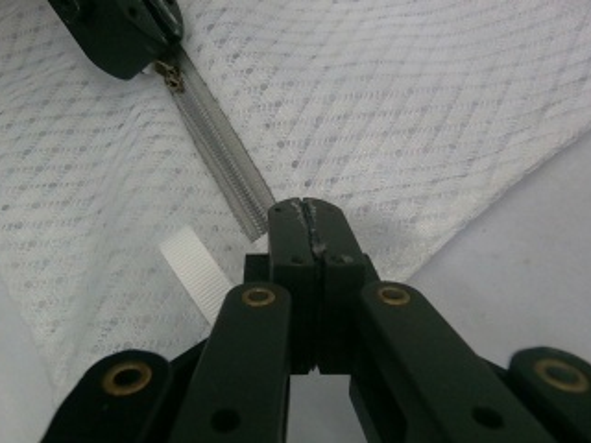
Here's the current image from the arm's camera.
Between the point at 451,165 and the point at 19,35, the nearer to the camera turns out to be the point at 451,165.
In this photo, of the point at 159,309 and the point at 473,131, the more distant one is the point at 473,131.
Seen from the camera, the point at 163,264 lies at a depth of 11 centimeters.
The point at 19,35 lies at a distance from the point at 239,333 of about 16 centimeters.
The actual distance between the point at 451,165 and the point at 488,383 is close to 8 centimeters.
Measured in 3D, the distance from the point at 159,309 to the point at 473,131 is 10 centimeters.
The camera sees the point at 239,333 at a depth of 6 centimeters.
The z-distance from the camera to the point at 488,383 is 5 centimeters.
